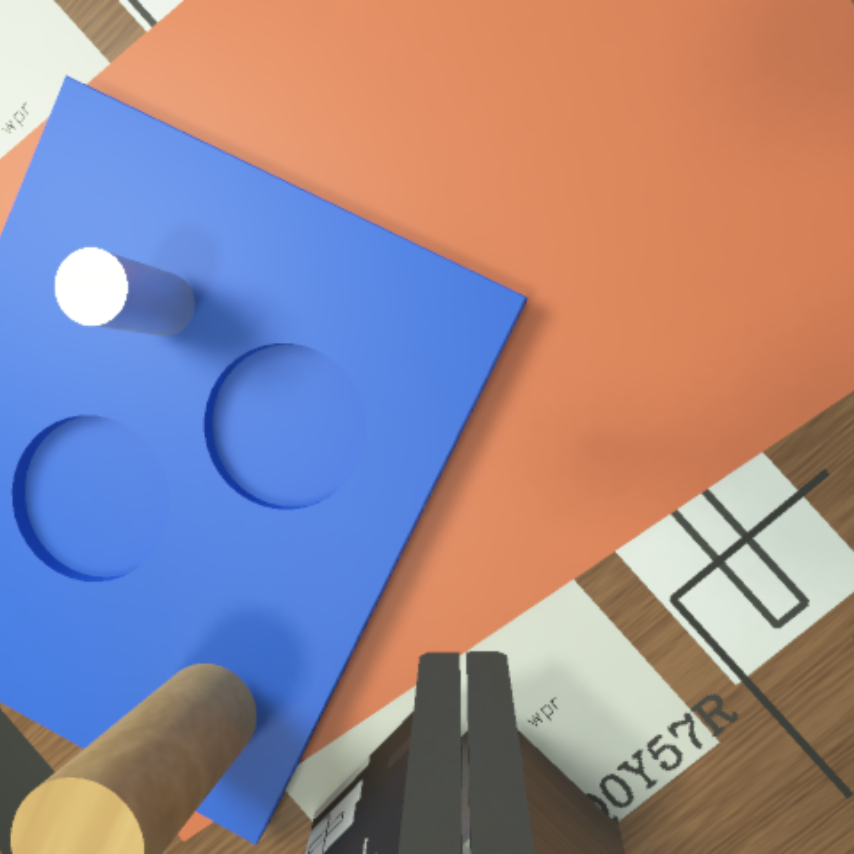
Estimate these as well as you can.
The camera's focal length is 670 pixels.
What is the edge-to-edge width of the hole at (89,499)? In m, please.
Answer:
0.050
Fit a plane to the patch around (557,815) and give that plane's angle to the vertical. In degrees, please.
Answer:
0
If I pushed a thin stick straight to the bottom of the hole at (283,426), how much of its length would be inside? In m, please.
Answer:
0.005
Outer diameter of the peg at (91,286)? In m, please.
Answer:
0.018
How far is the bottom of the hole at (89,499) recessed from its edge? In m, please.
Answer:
0.005
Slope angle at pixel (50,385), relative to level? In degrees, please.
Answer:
0
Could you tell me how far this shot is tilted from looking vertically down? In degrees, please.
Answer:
9
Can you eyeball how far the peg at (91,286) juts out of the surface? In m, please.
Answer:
0.033
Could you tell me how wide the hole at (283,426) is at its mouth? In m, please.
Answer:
0.048
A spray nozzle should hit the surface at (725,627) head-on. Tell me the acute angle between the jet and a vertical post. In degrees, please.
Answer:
0
